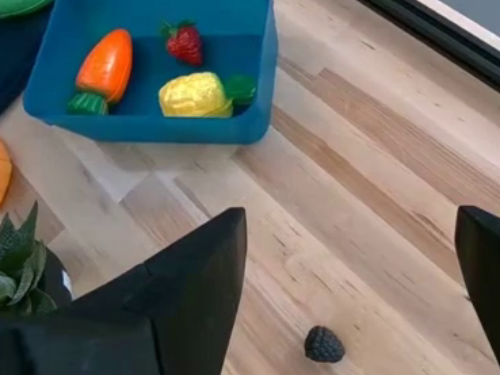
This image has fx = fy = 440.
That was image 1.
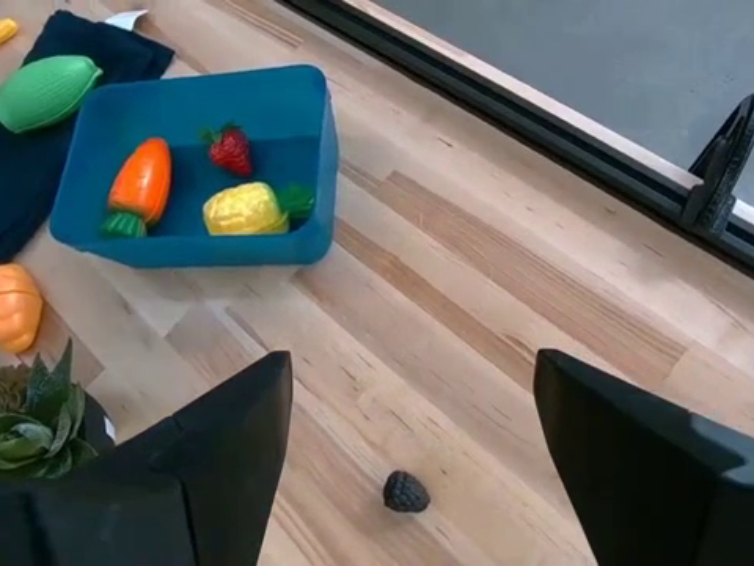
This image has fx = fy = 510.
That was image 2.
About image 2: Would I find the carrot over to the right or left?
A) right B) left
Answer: B
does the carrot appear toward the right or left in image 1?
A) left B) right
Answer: A
